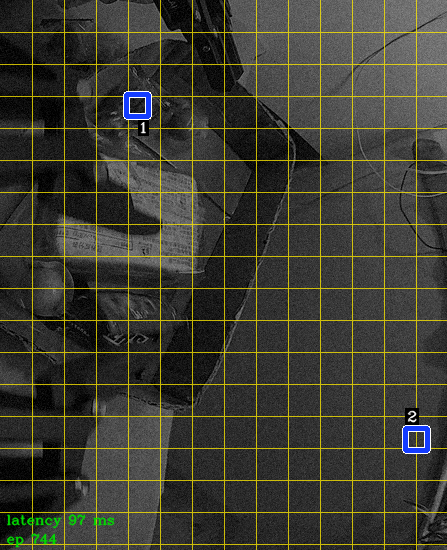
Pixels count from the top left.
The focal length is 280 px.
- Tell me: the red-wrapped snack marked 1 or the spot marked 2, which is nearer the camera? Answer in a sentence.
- That would be the red-wrapped snack marked 1.
